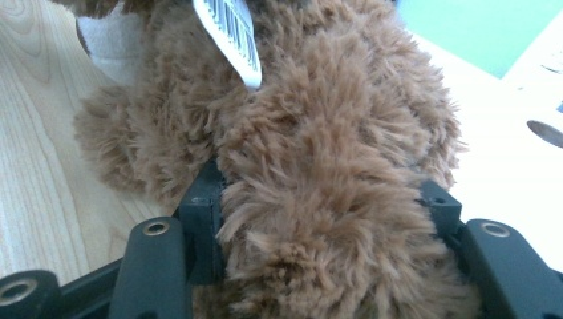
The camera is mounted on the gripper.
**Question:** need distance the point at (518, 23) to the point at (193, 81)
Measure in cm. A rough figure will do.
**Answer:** 181cm

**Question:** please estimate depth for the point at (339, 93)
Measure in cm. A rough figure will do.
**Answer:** 8cm

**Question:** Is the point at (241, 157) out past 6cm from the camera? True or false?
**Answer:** true

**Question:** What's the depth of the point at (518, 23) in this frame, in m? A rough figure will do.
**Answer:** 1.35m

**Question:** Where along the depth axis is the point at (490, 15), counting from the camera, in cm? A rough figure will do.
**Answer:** 138cm

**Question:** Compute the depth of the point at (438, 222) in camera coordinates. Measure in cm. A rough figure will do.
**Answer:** 7cm

